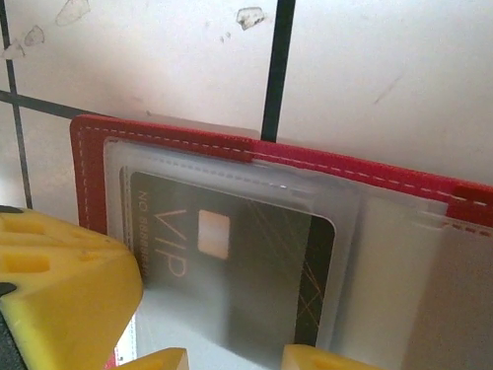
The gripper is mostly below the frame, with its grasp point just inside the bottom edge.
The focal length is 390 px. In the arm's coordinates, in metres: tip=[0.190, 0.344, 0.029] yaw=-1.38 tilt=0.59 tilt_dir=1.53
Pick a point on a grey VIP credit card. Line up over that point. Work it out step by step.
Grey VIP credit card: pixel (248, 268)
Spot straight below the gripper: (259, 342)
Error right in the picture ≈ -0.003 m
Error up in the picture ≈ 0.021 m
Picture right, in the arm's axes = (cos(yaw), sin(yaw)) = (cos(-1.38), sin(-1.38)) = (0.190, -0.982)
Picture up, in the arm's axes = (-sin(yaw), cos(yaw)) = (0.982, 0.190)
Move = error right · picture right + error up · picture up = -0.003 · (0.190, -0.982) + 0.021 · (0.982, 0.190) = (0.020, 0.007) m
New position = tip + move = (0.190, 0.344) + (0.020, 0.007) = (0.210, 0.351) m
Distance to move = √(0.020² + 0.007²) = 0.021 m
Lined up to begin with (within 0.02 m)? 0.021 ≥ 0.02, so no
